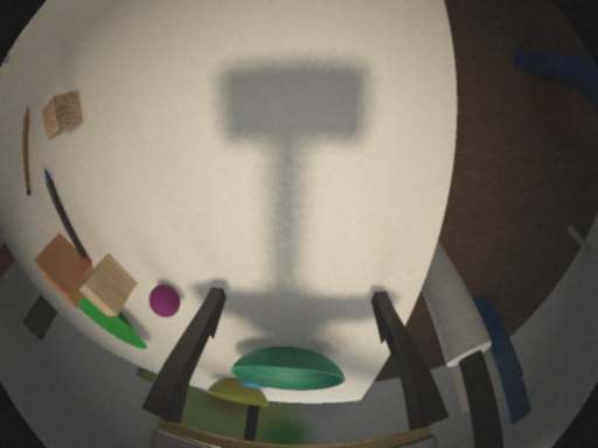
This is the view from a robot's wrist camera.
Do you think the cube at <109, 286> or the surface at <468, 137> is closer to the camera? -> cube at <109, 286>
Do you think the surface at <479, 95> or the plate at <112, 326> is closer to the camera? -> plate at <112, 326>
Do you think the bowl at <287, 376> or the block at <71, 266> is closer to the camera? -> block
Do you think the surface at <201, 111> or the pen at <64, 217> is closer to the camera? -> surface at <201, 111>
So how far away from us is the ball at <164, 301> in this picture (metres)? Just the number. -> 0.130
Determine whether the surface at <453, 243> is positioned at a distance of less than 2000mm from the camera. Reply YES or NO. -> YES
